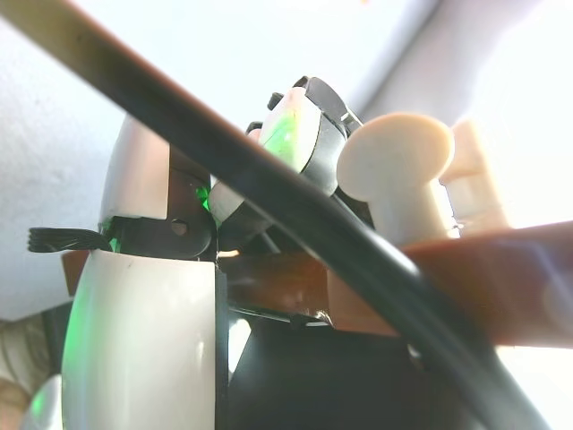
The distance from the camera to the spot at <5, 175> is 10 inches.
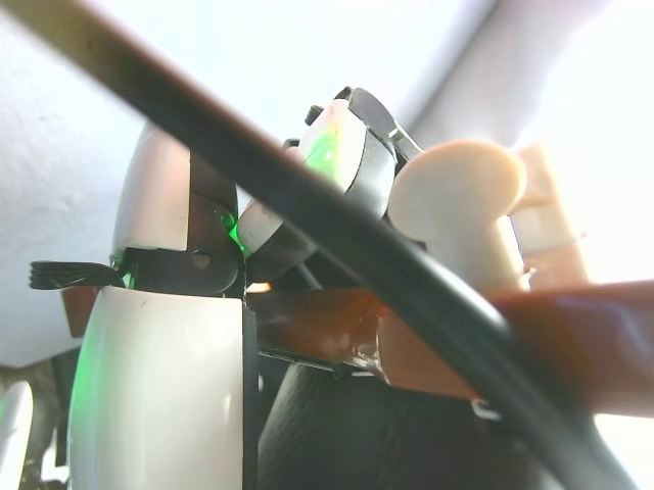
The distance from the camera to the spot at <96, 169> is 11 inches.
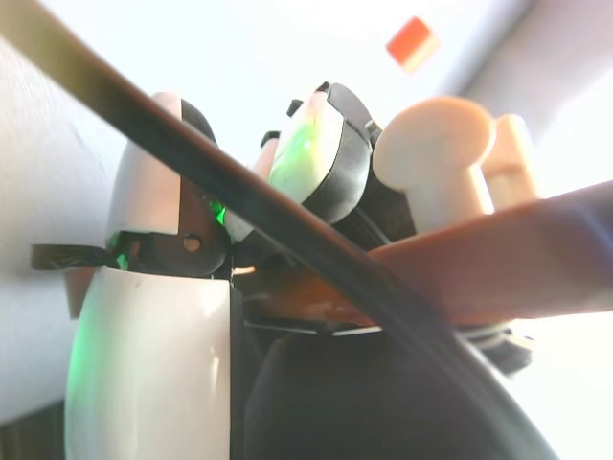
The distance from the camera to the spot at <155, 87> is 7 inches.
